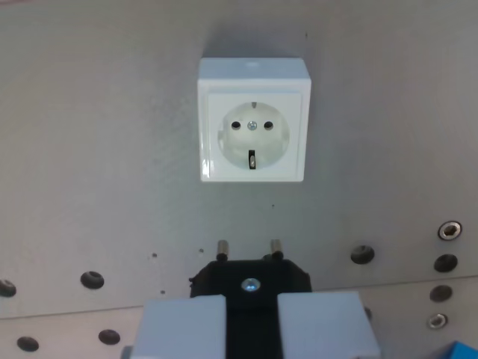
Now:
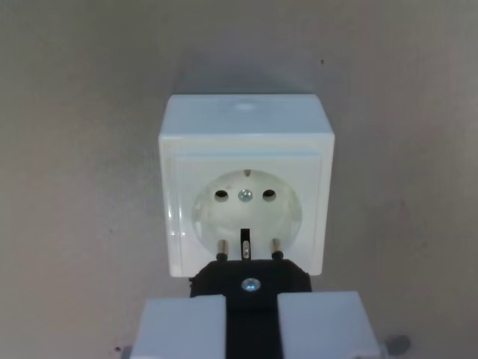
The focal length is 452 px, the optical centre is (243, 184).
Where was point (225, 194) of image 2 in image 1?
[238, 125]
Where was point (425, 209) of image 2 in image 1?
[382, 145]
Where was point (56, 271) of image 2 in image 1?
[113, 190]
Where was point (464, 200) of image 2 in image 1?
[410, 139]
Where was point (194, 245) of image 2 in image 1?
[218, 156]
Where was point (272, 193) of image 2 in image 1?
[271, 124]
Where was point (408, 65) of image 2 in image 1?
[366, 37]
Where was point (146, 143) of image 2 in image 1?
[181, 93]
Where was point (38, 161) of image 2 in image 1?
[105, 106]
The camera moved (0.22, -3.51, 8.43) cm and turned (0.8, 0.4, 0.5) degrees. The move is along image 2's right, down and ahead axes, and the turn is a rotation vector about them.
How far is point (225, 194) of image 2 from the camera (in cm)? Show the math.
In image 1: (238, 125)
Lens distortion: small
Corrected for the turn = (238, 125) rotated by (-0.8, -0.4, -0.5) degrees = (234, 131)
Shift in y = 131 − 194 = -63 px
Pixels from centre = 131 − 184 = -53 px
Depth = (focal length × move down − pixels from centre × move ahead) ÷ shift = (452 × (-3.51) − (-53) × 8.43) ÷ (-63) = (-1586.52 − (-446.79)) ÷ (-63) = -1139.73 ÷ (-63) = 18.1 cm
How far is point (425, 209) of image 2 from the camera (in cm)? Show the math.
In image 1: (382, 145)
Lens distortion: small
Corrected for the turn = (382, 145) rotated by (-0.8, -0.4, -0.5) degrees = (378, 150)
Shift in y = 150 − 209 = -59 px
Pixels from centre = 150 − 184 = -34 px
Depth = (focal length × move down − pixels from centre × move ahead) ÷ shift = (452 × (-3.51) − (-34) × 8.43) ÷ (-59) = (-1586.52 − (-286.62)) ÷ (-59) = -1299.9 ÷ (-59) = 22.0 cm
